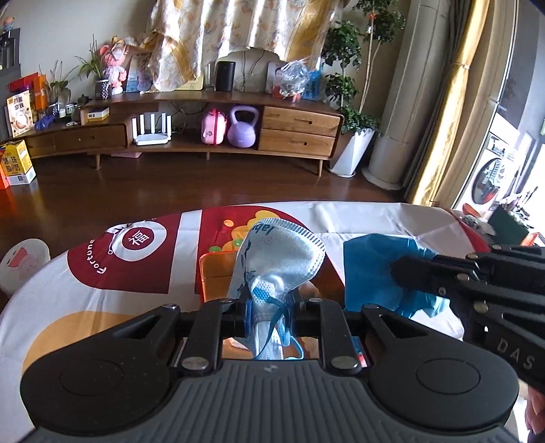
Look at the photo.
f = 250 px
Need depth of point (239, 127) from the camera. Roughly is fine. That's 147 cm.
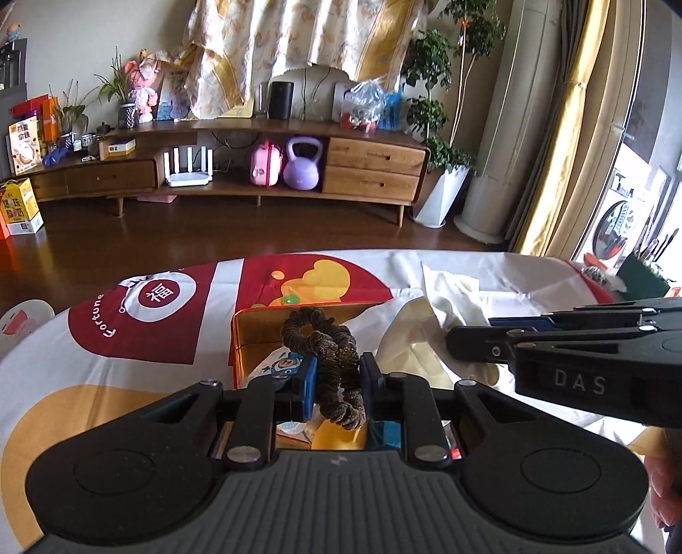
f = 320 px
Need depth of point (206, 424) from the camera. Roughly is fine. That's 7 cm.
